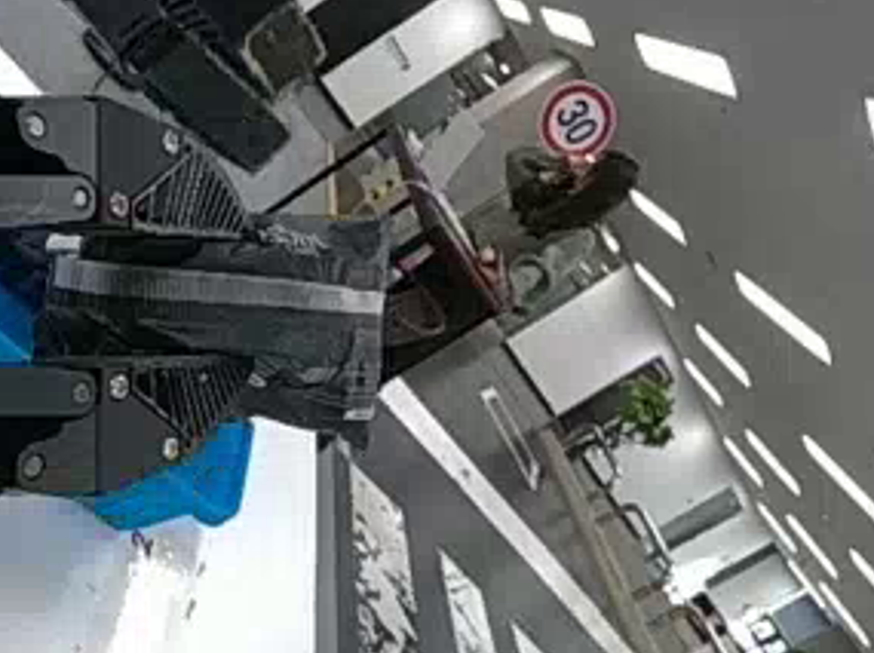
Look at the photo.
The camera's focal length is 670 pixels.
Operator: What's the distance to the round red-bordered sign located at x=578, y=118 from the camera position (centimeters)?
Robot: 364.9
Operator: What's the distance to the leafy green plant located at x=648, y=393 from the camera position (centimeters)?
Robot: 748.8
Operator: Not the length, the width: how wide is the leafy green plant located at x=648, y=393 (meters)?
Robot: 0.552
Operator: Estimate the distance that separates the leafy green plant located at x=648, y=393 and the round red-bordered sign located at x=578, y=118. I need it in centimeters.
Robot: 462.0
